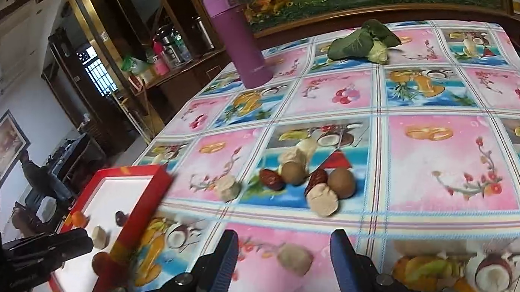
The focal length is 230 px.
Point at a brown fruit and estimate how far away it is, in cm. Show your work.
Position in the image: (269, 178)
Endpoints: (259, 171), (283, 187)
Size in pixels = √((283 - 259)² + (187 - 171)²) = 29 px
Real size ≈ 2.8 cm
Depth = focal length × real size / size in pixels = 230 × 2.8 / 29 = 22.2 cm
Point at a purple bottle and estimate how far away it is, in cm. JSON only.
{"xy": [225, 12], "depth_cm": 33.0}
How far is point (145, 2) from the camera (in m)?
1.51
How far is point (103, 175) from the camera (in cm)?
39.5
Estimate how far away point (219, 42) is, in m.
1.29
